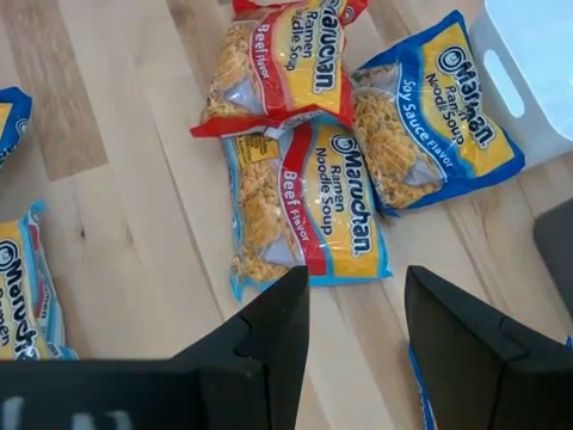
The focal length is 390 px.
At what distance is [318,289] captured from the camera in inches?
11.82

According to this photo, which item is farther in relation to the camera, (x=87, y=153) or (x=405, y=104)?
(x=87, y=153)

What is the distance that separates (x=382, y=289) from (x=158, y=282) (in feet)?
0.57

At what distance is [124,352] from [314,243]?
0.16 m

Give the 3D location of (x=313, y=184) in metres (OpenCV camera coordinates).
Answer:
(0.021, -0.022, 0.284)

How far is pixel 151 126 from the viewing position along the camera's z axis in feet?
1.09

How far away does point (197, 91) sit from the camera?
340 mm

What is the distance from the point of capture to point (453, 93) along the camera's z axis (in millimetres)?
287

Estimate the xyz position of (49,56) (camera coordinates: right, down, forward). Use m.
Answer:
(-0.200, -0.134, 0.345)

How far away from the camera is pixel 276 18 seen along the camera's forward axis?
0.30m

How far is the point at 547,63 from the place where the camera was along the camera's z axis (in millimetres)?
351

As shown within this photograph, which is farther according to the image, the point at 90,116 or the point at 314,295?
the point at 90,116

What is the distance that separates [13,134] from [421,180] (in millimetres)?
301

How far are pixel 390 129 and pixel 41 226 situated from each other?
27.7 cm

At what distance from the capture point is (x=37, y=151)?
324mm

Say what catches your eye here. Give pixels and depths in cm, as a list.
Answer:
- beef packet (307,209): 27.8 cm

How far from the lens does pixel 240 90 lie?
287 millimetres
